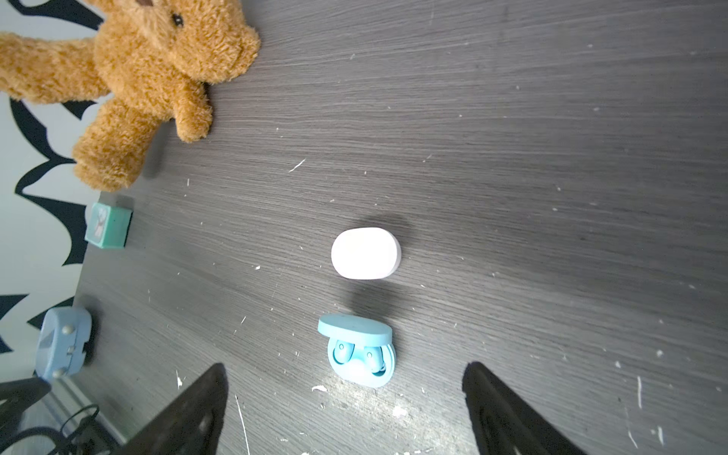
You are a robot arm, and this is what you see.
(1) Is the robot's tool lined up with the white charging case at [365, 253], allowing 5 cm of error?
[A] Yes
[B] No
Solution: A
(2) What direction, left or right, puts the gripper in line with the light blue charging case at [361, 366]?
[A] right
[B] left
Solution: A
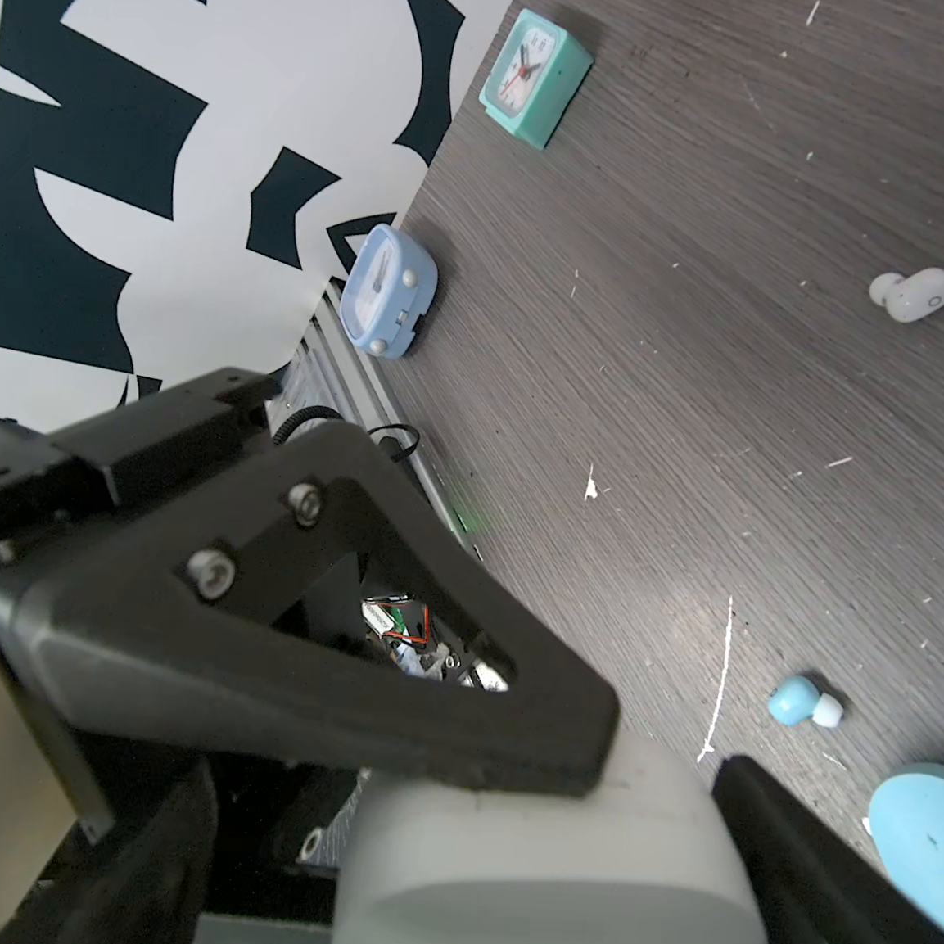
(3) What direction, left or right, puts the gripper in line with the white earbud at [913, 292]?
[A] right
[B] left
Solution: A
